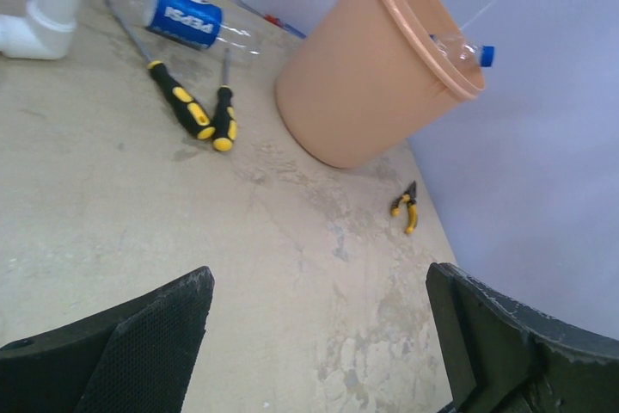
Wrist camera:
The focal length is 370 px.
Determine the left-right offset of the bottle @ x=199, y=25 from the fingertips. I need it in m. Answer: Left by 0.174 m
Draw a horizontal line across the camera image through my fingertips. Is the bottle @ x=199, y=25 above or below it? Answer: Above
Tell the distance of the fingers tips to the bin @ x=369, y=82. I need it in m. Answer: Roughly 0.375 m
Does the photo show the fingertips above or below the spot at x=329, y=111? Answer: Below
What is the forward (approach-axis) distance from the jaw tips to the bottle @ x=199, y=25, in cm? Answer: Roughly 39.3 cm
